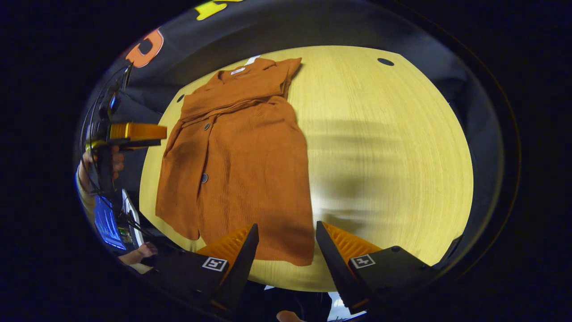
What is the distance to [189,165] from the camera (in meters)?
0.275

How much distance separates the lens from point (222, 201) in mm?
234

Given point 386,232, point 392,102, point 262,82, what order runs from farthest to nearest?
point 262,82
point 392,102
point 386,232

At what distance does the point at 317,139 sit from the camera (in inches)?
9.10

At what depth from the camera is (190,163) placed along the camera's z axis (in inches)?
10.84

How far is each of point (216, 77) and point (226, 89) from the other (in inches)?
5.51

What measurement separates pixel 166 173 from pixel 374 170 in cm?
49.9

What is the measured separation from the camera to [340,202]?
19.0cm

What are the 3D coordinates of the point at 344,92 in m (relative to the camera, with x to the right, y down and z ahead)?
(0.119, -0.168, 0.245)

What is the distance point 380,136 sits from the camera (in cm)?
19.9

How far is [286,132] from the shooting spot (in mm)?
242

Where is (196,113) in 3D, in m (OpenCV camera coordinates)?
(-0.248, -0.159, 0.315)

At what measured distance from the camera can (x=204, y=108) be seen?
0.999 feet

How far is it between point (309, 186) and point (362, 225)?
10.5cm

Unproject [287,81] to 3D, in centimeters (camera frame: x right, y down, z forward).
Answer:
(0.0, -21.6, 27.9)

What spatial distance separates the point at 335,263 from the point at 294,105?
28.8cm

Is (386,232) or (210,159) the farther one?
(210,159)

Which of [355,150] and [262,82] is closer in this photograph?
[355,150]

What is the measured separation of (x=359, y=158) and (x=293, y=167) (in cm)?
10.6

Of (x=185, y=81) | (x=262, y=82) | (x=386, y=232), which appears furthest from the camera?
(x=185, y=81)

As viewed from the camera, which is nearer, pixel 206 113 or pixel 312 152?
pixel 312 152

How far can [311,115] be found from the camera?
9.83 inches

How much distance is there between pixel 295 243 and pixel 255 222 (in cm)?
7.2
